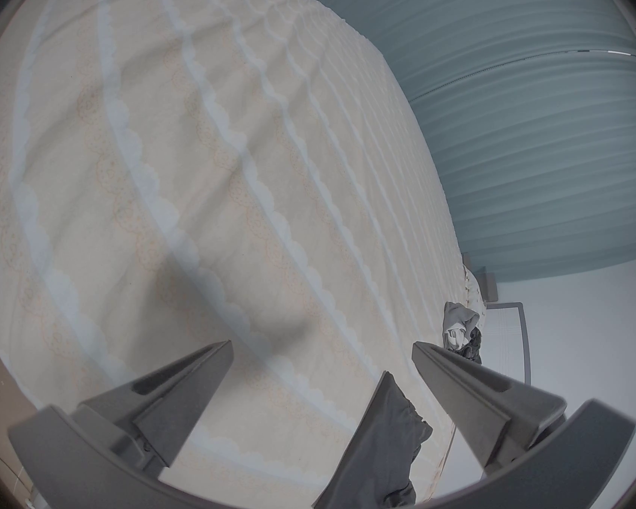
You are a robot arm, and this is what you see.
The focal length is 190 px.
distance from camera to the spot at <404, 363>: 311 mm
camera-to-spot at <426, 106> distance: 1037 mm
distance the spot at <283, 327> to the spot at <175, 237>: 104 mm
farther one between the spot at <283, 327> and the spot at <175, 237>: the spot at <283, 327>
sensor-to-spot at <392, 105> distance: 541 mm
